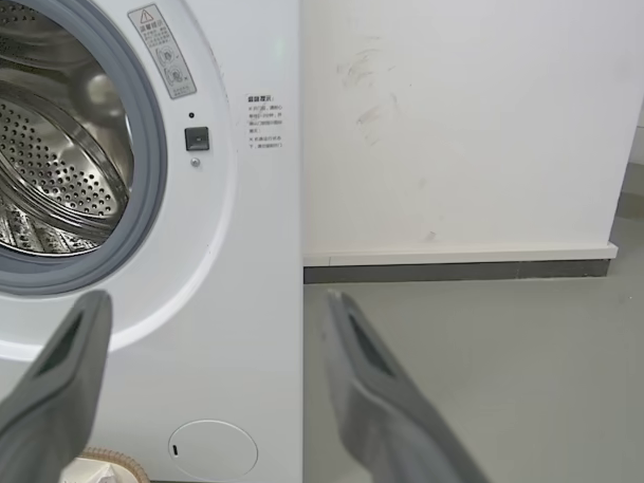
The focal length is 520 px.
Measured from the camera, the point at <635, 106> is 110.4 centimetres away.
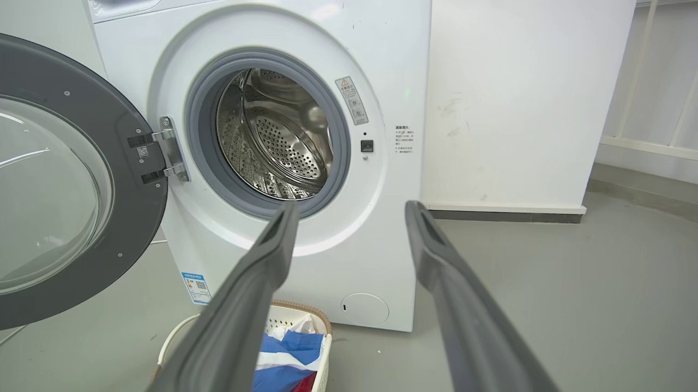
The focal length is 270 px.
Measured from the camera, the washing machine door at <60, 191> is 42.5 centimetres away.
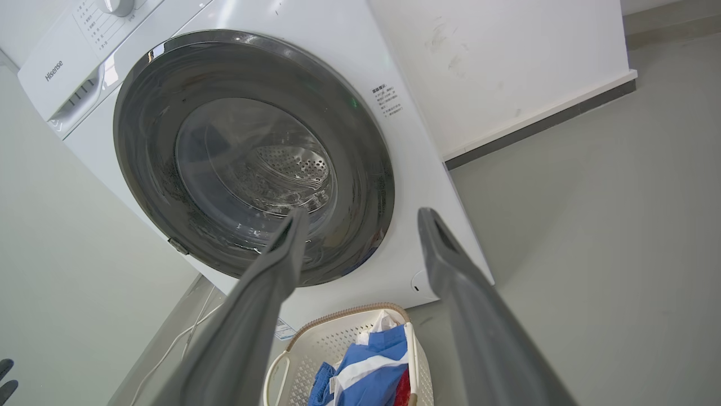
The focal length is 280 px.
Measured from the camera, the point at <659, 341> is 41.2 centimetres away.
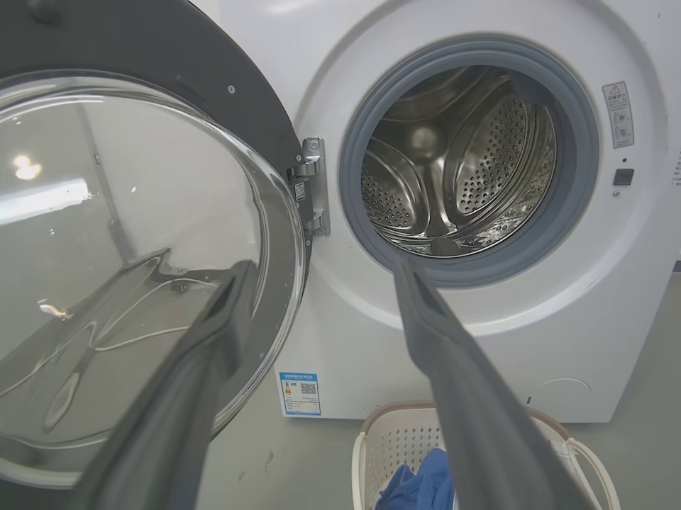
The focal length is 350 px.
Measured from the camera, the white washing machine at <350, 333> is 57.2 centimetres away.
